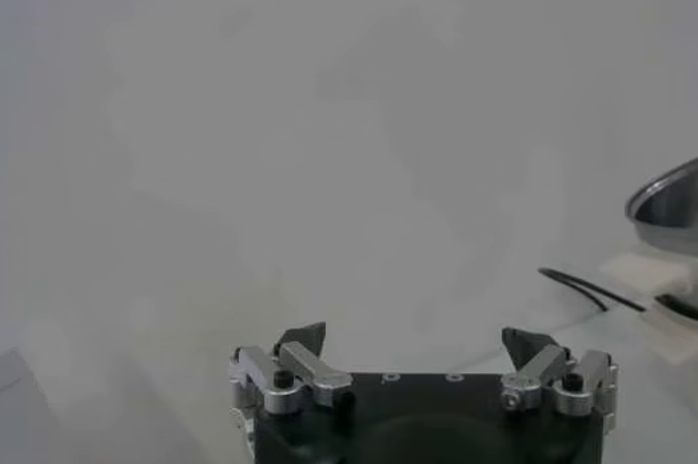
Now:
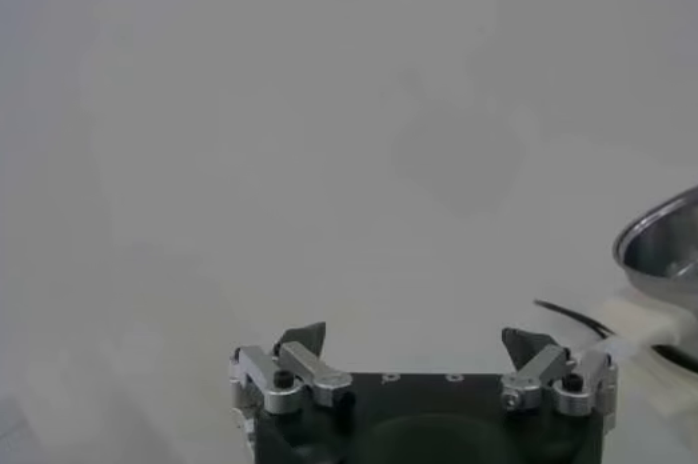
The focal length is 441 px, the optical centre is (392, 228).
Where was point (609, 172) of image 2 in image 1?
[619, 144]
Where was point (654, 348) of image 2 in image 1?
[663, 303]
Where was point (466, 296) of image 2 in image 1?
[472, 264]
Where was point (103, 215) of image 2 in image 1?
[112, 171]
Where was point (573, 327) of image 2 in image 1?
[577, 298]
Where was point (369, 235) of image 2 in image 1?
[377, 199]
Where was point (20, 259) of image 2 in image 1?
[29, 213]
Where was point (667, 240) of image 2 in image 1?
[679, 204]
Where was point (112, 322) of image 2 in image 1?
[120, 279]
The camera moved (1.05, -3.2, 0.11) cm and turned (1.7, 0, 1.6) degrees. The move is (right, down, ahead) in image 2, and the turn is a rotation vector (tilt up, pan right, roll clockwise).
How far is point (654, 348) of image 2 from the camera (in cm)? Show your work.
In image 1: (663, 303)
Lens distortion: small
Corrected for the turn = (663, 303) rotated by (-1.7, 0, -1.6) degrees = (667, 309)
Shift in y = 309 - 348 = -39 px
Pixels from centre = 309 - 228 = 81 px
Depth = (focal length * move down - pixels from centre * move ahead) / shift = (441 * (-3.2) - 81 * 0.11) / (-39) = (-1411.2 - 8.91) / (-39) = -1420.11 / (-39) = 36.4 cm
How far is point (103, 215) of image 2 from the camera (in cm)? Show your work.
In image 1: (112, 171)
Lens distortion: small
Corrected for the turn = (112, 171) rotated by (-1.7, 0, -1.6) degrees = (112, 192)
Shift in y = 192 - 215 = -23 px
Pixels from centre = 192 - 228 = -36 px
Depth = (focal length * move down - pixels from centre * move ahead) / shift = (441 * (-3.2) - (-36) * 0.11) / (-23) = (-1411.2 - (-3.96)) / (-23) = -1407.24 / (-23) = 61.2 cm
